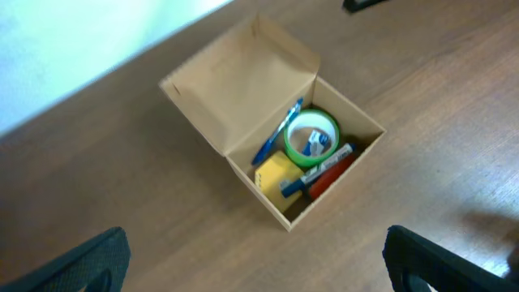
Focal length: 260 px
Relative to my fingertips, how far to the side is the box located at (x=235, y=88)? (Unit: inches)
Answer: left by 1.5
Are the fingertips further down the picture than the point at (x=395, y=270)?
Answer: no
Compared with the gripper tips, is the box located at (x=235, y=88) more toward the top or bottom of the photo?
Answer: top
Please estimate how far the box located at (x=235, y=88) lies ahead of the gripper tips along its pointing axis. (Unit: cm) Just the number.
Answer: 34.3
